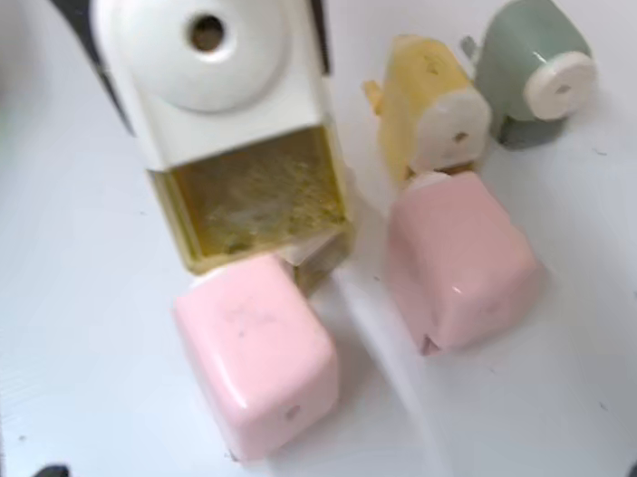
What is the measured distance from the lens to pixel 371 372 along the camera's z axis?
336 mm

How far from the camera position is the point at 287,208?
17.7cm

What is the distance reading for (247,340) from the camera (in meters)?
0.264

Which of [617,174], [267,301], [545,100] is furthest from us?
[617,174]

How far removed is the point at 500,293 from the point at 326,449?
0.368 feet

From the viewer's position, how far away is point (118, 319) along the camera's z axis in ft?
1.160

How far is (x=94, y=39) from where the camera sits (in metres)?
0.154

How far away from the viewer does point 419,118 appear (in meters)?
0.342

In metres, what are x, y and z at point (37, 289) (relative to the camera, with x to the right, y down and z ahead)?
(-0.159, 0.025, 0.364)

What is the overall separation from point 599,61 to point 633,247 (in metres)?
0.175

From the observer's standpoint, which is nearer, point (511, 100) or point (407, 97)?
point (407, 97)

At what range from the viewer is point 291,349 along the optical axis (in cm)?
26.4

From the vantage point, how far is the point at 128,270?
370 millimetres

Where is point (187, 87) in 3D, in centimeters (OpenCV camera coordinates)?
(-3.0, -3.4, 14.2)

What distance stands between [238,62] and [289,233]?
0.181 ft

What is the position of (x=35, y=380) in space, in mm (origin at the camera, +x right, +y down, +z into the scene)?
(-146, 67, 336)

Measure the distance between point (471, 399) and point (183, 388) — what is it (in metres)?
0.151

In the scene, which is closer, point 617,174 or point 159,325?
point 159,325

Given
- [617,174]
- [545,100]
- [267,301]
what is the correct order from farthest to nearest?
[617,174] → [545,100] → [267,301]

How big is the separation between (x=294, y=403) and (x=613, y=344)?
0.635 ft

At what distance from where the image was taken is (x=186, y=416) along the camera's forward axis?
32.5cm

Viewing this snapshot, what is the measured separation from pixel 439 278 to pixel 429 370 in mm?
71

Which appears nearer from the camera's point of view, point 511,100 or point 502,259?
point 502,259
